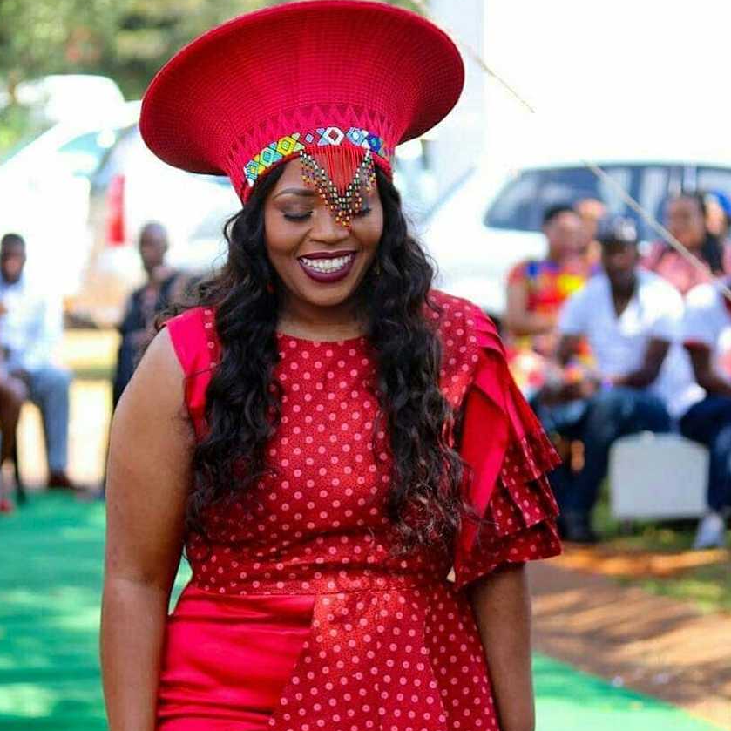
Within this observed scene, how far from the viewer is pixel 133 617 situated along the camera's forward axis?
3.50m

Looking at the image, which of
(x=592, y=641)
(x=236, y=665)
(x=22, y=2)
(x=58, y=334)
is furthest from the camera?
(x=22, y=2)

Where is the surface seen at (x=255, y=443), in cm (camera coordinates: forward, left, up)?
(341, 19, -13)

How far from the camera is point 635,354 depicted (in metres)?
11.3

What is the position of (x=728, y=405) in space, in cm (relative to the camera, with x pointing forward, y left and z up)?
(1103, -198, -22)

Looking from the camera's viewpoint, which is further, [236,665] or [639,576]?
[639,576]

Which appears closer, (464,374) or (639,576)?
(464,374)

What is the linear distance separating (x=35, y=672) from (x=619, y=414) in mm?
4327

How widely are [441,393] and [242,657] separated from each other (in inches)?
22.5

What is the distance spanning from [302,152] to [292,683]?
0.91m

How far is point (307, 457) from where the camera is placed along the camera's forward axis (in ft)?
11.3

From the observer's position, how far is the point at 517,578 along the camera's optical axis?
361 cm

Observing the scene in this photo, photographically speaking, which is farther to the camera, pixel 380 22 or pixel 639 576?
pixel 639 576

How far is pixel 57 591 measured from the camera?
32.3 ft

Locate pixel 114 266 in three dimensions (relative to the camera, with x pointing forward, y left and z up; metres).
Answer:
(21.01, 2.61, 1.03)

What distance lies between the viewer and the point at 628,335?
446 inches

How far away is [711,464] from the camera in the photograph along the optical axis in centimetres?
1105

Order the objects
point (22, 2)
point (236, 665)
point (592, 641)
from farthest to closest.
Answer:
point (22, 2)
point (592, 641)
point (236, 665)

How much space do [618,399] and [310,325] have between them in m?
7.81

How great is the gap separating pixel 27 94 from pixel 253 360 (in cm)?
2586

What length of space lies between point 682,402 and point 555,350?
78 centimetres

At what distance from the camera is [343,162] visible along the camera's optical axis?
11.5ft

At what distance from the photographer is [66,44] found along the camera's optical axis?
101ft
